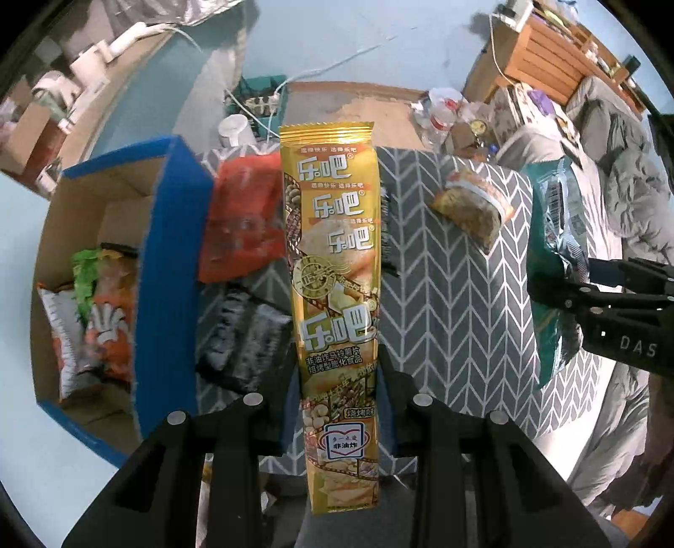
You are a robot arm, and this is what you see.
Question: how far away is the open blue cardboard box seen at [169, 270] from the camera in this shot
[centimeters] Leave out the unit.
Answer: 18.6

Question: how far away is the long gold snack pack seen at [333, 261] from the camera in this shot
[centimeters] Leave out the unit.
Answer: 9.3

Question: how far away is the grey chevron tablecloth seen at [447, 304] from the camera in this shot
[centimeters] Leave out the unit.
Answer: 26.0

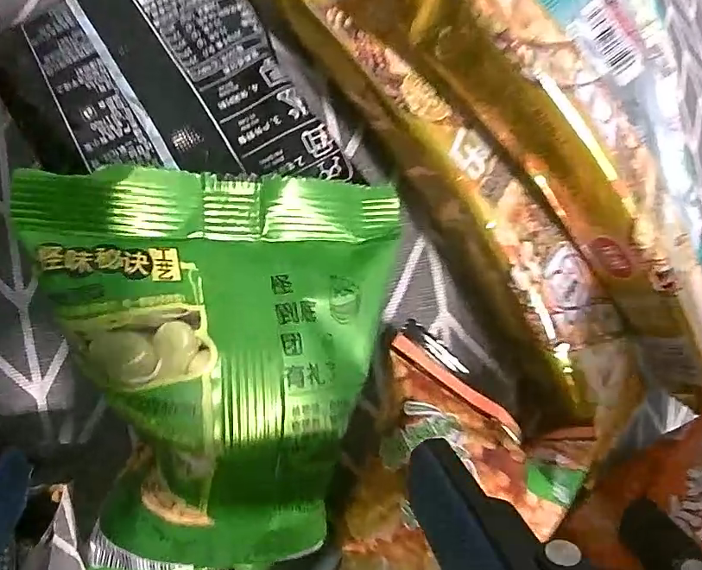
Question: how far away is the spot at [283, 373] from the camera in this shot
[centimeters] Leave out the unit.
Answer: 9.5

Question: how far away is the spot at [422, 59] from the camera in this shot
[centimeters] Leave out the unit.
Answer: 14.5

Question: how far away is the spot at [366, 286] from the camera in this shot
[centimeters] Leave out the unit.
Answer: 11.3

